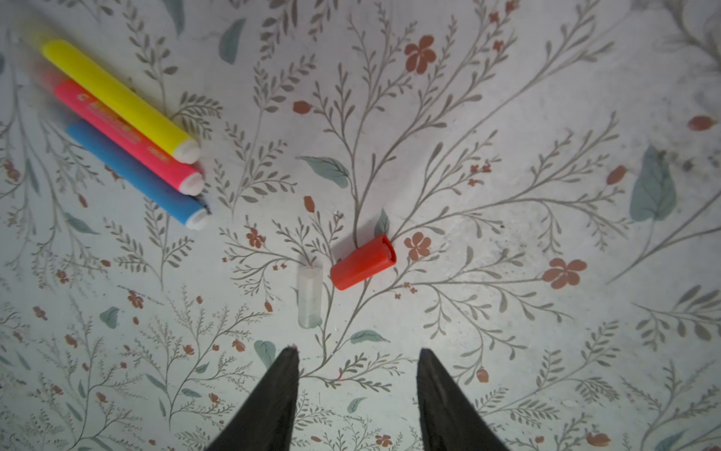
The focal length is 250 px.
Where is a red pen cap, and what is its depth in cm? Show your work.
Position in the image: (371, 259)
Endpoints: (355, 250), (368, 277)
Apparent size = √((368 − 355)² + (277 − 250)²) = 30 px
Physical size ≈ 1.6 cm
Depth = focal length × physical size / apparent size = 250 × 1.6 / 30 = 13.3 cm
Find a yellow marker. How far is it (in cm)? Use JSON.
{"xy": [101, 90], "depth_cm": 14.4}
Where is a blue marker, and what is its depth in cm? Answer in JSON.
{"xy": [178, 204], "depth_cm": 15.9}
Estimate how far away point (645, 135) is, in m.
0.108
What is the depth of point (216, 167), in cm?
15.9
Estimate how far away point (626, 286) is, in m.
0.128
